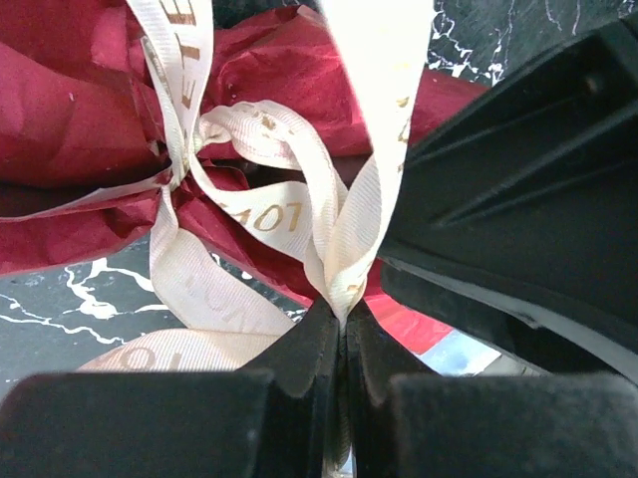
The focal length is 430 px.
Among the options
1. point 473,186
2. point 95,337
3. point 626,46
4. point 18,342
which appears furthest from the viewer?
point 95,337

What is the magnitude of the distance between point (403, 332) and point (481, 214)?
140mm

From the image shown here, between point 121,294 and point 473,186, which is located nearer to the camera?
point 473,186

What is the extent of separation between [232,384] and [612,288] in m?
0.078

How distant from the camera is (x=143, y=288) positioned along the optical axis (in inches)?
9.71

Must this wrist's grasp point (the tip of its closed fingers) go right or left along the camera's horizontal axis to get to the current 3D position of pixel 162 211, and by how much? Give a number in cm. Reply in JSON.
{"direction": "left", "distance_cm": 5.8}

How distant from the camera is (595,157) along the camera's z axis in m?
0.086

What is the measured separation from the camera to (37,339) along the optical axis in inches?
9.24

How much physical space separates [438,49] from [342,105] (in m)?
0.139

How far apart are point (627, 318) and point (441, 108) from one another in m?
0.090

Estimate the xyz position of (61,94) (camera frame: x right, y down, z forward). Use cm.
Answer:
(-4.5, -2.5, 7.8)

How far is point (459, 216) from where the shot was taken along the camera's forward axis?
3.92 inches

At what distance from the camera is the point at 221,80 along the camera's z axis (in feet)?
0.416

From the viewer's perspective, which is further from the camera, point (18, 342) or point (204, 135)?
point (18, 342)

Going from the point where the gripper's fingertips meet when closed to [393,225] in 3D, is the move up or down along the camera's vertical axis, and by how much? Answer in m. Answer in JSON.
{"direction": "up", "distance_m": 0.023}

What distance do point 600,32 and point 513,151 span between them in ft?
0.096

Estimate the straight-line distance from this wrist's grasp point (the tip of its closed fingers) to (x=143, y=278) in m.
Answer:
0.139

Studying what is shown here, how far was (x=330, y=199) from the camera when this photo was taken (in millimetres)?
111

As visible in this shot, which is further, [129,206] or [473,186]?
[129,206]

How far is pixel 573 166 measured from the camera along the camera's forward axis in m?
0.087

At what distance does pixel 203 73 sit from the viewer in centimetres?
11.4

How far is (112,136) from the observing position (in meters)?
0.092

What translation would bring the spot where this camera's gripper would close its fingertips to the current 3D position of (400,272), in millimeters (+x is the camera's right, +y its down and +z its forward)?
(24, -6, 17)

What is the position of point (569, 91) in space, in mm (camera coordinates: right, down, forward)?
(59, -35, 97)

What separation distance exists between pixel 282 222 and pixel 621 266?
0.085 m

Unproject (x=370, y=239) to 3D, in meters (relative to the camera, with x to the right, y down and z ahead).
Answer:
(0.013, 0.000, 0.107)

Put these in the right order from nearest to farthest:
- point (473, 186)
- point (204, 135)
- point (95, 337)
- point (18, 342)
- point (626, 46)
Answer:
point (626, 46)
point (473, 186)
point (204, 135)
point (18, 342)
point (95, 337)
